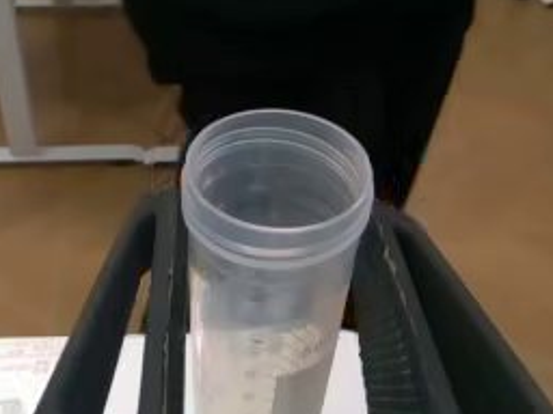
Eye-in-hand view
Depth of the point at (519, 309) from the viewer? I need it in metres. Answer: Estimated at 1.476 metres.
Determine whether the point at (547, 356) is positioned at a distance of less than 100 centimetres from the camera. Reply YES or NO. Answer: NO
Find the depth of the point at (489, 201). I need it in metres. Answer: Depth: 1.753 metres.
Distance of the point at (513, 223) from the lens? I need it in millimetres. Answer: It's 1699 millimetres away.
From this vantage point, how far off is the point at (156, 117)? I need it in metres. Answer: 1.951 metres from the camera.
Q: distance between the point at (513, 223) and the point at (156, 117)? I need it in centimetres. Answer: ~96.6 centimetres
